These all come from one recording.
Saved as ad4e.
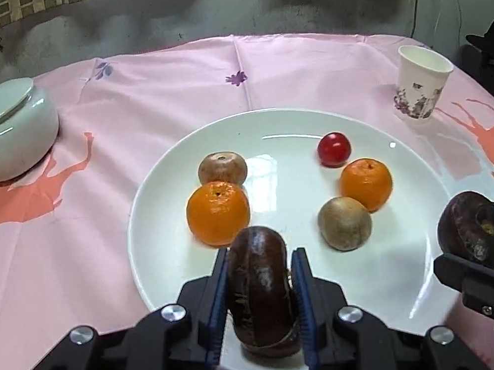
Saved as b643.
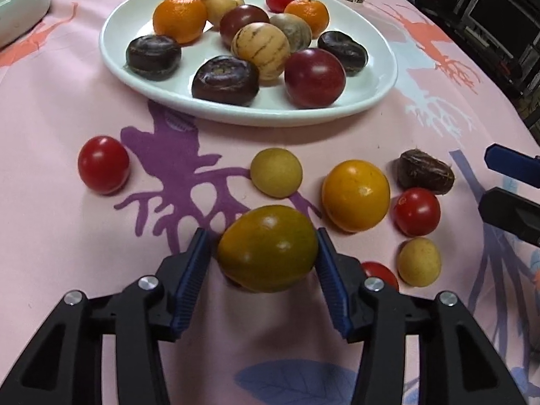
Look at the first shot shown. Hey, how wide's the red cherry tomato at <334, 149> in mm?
roughly 32 mm

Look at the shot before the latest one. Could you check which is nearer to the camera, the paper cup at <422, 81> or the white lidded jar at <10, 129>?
The white lidded jar, it seems.

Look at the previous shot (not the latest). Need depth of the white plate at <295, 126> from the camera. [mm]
Around 303 mm.

